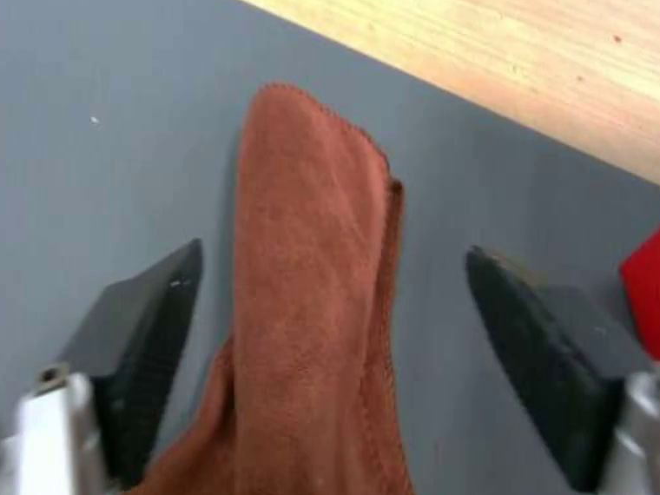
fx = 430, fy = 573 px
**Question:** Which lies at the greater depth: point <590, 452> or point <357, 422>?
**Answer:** point <357, 422>

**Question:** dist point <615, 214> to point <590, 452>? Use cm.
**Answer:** approx. 25.8cm

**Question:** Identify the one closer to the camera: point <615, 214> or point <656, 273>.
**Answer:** point <656, 273>

